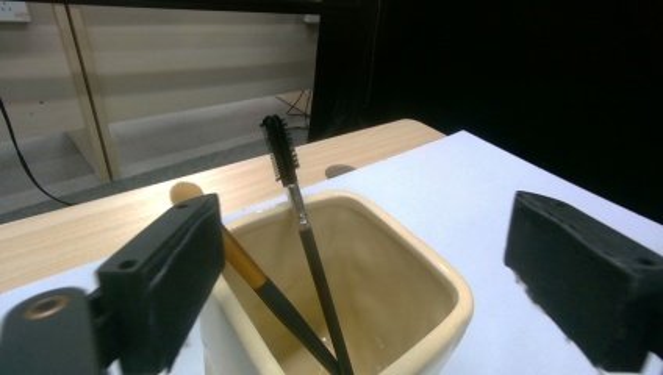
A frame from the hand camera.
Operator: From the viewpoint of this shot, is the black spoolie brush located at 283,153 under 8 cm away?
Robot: no
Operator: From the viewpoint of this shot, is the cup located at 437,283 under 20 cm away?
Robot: yes
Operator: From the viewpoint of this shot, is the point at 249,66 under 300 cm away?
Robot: yes
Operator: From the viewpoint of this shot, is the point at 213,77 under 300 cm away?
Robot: yes
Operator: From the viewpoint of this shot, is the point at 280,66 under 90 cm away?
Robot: no
